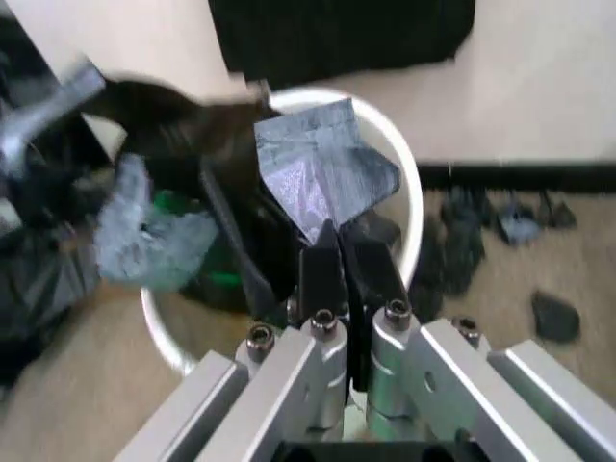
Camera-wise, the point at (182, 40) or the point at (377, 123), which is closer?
point at (377, 123)
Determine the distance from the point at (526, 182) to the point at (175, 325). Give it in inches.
22.6
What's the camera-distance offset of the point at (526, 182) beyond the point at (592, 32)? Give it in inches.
6.0
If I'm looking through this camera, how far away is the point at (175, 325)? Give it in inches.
10.1
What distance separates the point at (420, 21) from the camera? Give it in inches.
14.6
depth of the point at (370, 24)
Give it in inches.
15.2
